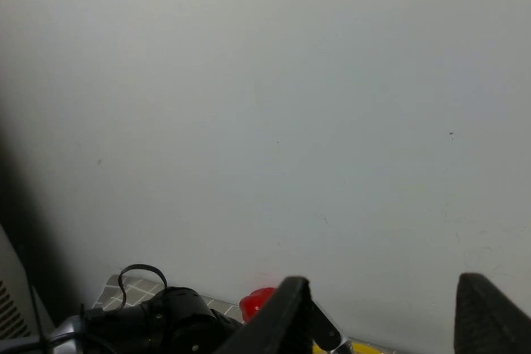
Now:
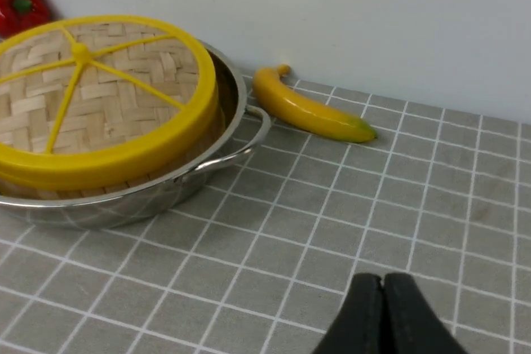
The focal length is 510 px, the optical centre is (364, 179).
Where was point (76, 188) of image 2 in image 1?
out of view
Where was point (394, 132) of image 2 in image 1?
out of view
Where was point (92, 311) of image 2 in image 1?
out of view
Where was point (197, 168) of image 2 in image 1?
out of view
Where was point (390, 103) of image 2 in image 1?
out of view
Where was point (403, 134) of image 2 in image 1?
out of view
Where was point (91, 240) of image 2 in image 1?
out of view
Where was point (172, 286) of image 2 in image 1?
out of view
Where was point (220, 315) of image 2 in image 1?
out of view
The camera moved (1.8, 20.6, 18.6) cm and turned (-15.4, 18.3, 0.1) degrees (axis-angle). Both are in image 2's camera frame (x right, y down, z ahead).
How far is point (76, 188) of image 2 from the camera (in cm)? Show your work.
Same point in image 1: out of view, so can't triangulate
Estimated depth ~ 43.1 cm
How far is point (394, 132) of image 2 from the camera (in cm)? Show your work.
Same point in image 1: out of view, so can't triangulate
Estimated depth ~ 59.3 cm
